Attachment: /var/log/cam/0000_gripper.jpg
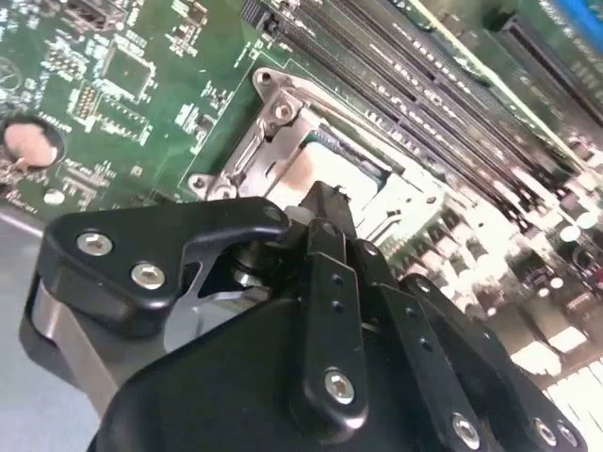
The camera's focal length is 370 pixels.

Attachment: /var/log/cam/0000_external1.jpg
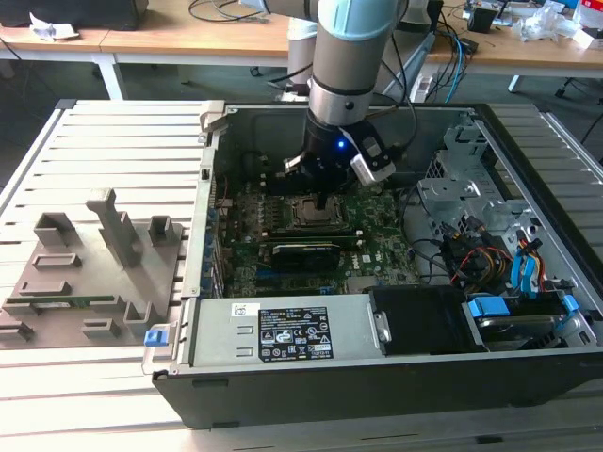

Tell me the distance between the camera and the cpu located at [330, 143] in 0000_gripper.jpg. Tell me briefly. About 15.9 cm.
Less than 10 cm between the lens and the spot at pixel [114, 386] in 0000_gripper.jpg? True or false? true
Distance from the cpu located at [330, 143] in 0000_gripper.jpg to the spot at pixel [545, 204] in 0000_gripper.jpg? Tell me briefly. 10.0 cm
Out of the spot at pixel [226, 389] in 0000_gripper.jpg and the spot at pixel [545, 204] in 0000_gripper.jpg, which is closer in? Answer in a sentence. That's the spot at pixel [226, 389] in 0000_gripper.jpg.
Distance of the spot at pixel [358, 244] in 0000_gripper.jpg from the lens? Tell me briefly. Maybe 12.6 cm.
